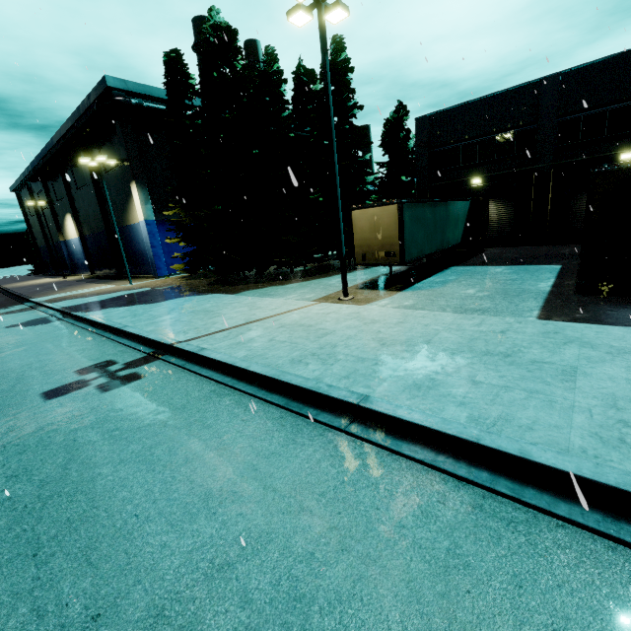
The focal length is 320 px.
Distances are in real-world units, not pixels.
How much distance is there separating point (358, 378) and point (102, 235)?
136ft

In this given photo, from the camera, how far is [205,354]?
7898 mm

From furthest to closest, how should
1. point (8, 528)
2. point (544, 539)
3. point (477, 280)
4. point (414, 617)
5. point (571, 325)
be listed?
point (477, 280)
point (571, 325)
point (8, 528)
point (544, 539)
point (414, 617)

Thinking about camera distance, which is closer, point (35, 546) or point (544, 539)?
point (544, 539)

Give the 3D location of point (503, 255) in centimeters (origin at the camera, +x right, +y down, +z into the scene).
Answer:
(1142, -363, 1919)

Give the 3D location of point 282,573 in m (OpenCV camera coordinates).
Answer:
(-0.31, 2.38, 2.92)

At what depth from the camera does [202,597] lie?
2.79 metres

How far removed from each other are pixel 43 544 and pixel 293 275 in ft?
60.5

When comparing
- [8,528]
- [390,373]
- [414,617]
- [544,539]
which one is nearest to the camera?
[414,617]

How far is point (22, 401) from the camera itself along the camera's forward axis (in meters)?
7.12

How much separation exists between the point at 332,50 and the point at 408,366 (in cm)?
2288

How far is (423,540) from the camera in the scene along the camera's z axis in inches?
120

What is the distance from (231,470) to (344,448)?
5.18 ft

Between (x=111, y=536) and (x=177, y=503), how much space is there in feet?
2.28

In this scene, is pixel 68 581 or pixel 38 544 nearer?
pixel 68 581

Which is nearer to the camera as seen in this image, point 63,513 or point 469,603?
point 469,603

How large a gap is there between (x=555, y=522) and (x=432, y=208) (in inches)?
529

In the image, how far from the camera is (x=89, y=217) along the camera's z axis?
3784cm

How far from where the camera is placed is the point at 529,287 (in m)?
11.4

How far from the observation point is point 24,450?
17.4 feet

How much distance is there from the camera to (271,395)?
5965 millimetres

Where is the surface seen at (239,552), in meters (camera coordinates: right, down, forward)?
(-0.76, 2.37, 3.15)

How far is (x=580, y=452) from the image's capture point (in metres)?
3.56
